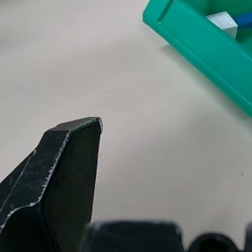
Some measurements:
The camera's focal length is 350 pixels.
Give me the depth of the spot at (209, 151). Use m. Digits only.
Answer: 0.205
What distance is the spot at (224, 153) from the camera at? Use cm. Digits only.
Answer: 20.3
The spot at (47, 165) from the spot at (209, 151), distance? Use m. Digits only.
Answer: 0.151
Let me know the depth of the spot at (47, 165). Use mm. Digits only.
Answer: 68
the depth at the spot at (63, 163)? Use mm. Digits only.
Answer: 71
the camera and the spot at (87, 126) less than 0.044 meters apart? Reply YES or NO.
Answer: NO
